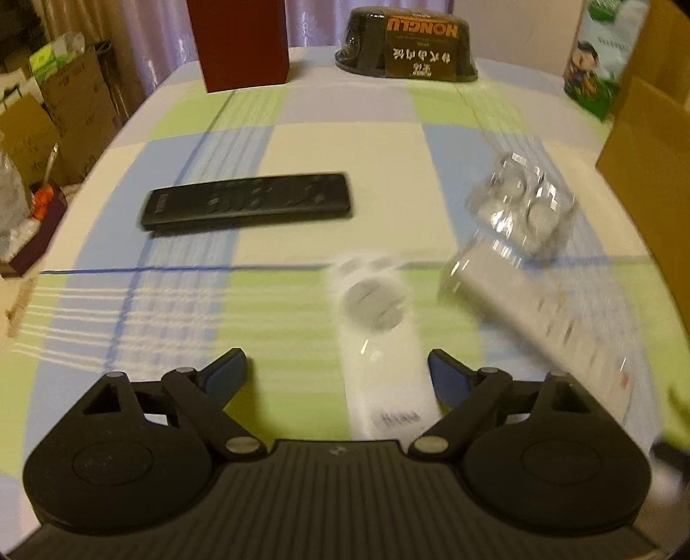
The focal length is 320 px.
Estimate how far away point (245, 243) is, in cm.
20.5
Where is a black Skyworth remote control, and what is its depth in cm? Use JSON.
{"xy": [199, 206], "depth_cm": 20.4}
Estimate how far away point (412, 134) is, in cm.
27.7
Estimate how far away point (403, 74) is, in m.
0.352
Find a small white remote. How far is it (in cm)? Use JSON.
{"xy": [389, 390], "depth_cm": 15.1}
